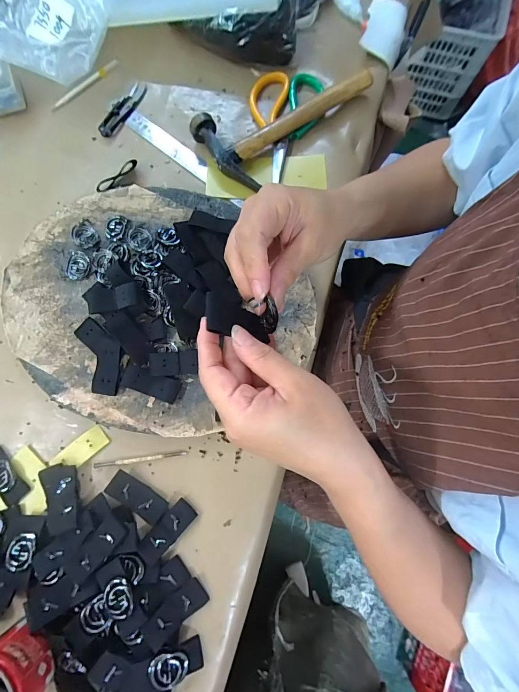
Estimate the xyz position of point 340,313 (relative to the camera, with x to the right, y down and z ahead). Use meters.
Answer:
(0.110, -0.044, 0.439)

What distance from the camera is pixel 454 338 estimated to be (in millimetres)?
231

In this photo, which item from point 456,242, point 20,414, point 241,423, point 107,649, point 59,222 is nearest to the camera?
point 241,423

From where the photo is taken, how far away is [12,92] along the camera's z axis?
43.6 centimetres

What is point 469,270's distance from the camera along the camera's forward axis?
0.23 m

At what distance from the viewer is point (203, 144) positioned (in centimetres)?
43.5

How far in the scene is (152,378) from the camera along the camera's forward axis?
1.131ft

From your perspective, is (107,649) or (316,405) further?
(107,649)

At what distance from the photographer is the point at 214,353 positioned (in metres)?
0.21

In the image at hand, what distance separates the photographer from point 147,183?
17.14 inches

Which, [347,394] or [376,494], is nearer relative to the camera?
[376,494]

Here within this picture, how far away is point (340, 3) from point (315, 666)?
1.17 m

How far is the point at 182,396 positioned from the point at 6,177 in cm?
39.6

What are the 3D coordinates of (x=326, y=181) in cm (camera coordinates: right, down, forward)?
(9.0, -22.1, 43.3)

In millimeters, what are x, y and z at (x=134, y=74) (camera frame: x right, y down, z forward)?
(-192, -418, 499)

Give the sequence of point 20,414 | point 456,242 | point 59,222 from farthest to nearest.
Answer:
point 59,222 > point 20,414 > point 456,242

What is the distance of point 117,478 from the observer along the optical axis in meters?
0.33

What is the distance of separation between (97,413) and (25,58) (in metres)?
0.47

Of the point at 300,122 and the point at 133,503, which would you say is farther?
the point at 300,122

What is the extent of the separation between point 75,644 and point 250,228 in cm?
37.7

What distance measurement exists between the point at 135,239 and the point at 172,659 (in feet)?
1.41

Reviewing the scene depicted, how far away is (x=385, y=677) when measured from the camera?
916 millimetres

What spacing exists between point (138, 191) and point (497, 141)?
1.237 ft
